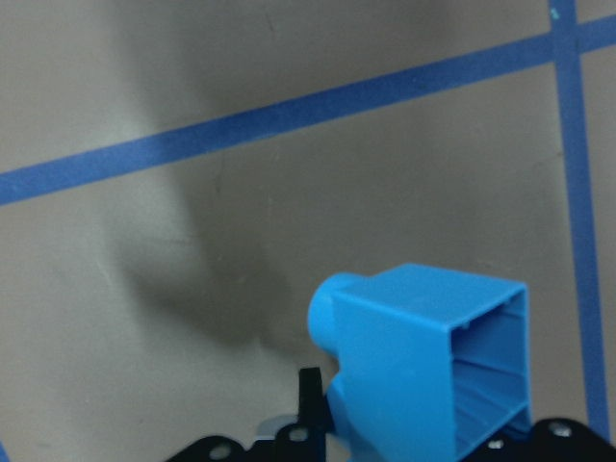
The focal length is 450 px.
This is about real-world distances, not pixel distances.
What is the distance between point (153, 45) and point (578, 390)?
0.22 metres

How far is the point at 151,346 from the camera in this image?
0.17 meters

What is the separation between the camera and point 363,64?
0.15 m

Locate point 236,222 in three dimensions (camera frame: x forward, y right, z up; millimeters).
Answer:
(159, -26, 4)

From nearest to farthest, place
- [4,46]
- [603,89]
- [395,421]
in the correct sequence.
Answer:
[395,421], [4,46], [603,89]

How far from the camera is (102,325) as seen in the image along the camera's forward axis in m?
0.16

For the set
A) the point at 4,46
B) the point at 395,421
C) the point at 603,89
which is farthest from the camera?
the point at 603,89

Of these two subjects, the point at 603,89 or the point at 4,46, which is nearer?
the point at 4,46

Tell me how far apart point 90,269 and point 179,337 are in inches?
1.57

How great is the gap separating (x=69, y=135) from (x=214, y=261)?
6.3 centimetres

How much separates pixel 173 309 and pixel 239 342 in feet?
0.09

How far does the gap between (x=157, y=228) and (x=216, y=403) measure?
7.3 cm

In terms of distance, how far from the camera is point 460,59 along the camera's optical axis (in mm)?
155

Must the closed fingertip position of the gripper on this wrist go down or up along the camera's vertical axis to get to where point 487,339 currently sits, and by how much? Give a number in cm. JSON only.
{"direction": "up", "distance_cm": 2.9}

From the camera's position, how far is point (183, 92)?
5.79 inches

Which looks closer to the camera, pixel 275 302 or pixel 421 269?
pixel 421 269

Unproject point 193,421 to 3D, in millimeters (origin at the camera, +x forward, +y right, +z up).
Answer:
(175, -46, -74)

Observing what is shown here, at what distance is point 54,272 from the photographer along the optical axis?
0.511 feet

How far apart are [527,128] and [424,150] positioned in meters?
0.04

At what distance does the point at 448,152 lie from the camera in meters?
0.16

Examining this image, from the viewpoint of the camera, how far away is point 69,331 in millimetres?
161

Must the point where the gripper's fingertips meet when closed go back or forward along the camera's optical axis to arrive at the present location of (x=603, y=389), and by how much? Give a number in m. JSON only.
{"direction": "forward", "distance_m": 0.035}

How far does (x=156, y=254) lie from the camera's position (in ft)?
0.52

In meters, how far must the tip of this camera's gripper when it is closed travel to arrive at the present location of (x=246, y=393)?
0.04

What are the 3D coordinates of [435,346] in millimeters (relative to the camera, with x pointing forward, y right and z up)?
(97, 27, -25)

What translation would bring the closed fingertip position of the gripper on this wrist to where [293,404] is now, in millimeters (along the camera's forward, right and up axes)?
(18, -19, -11)
